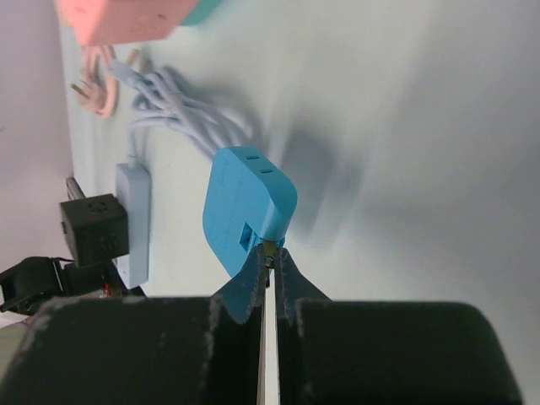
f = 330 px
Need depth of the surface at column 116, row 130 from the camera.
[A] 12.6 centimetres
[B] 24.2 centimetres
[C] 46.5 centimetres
C
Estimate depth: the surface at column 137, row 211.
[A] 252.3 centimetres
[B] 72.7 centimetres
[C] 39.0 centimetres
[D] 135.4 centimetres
C
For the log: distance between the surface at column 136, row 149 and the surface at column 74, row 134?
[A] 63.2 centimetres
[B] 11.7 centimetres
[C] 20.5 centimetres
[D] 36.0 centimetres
D
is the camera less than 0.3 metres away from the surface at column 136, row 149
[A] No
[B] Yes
A
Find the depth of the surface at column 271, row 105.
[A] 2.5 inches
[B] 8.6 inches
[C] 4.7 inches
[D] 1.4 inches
B
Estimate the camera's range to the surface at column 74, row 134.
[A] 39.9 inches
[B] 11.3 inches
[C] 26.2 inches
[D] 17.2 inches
C
